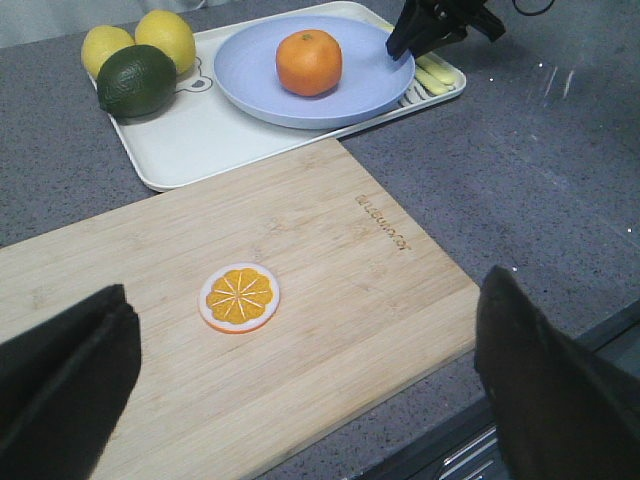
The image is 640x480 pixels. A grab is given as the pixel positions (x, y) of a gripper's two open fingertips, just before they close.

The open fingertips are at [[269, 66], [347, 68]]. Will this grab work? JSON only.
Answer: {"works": true}

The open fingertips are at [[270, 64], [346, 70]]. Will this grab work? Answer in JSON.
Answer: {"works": true}

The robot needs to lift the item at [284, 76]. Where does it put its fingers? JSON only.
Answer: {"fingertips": [[267, 65], [349, 69]]}

